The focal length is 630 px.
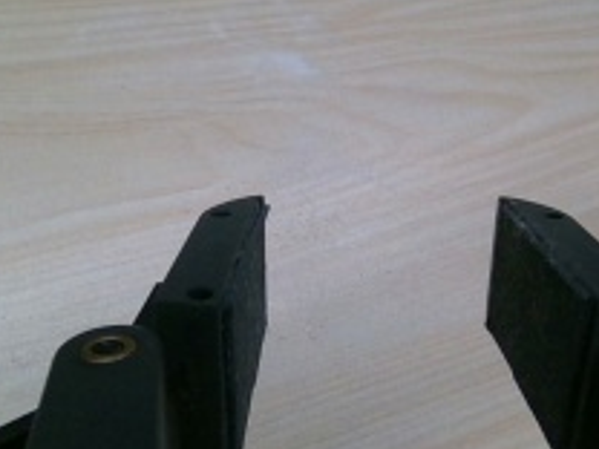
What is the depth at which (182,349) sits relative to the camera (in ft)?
0.267

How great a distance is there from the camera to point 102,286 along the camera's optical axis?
0.567 ft

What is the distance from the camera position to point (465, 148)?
0.221 metres

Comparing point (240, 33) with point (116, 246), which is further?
point (240, 33)

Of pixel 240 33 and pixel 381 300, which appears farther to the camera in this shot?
pixel 240 33

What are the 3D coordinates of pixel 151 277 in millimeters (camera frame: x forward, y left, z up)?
(176, 41, -15)

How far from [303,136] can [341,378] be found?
84 mm

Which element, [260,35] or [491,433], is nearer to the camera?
[491,433]

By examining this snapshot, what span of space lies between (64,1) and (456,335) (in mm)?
175

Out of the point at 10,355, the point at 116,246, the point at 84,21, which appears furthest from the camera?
the point at 84,21

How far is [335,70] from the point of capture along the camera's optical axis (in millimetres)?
231

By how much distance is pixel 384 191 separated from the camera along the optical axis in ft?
0.673

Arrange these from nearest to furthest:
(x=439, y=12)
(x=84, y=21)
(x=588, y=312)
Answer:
1. (x=588, y=312)
2. (x=84, y=21)
3. (x=439, y=12)

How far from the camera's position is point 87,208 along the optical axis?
0.606 feet

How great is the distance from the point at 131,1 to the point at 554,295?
19.6cm

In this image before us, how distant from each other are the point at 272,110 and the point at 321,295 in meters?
0.070

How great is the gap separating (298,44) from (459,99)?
0.063 meters

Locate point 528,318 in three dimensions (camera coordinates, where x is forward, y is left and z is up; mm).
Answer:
(97, -37, -15)

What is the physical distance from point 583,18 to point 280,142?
6.35 inches

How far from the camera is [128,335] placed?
0.259ft

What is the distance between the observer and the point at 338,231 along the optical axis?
0.194 m

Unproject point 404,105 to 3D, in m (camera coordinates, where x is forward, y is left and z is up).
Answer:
(0.227, -0.039, 0.043)

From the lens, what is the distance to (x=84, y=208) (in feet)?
0.606
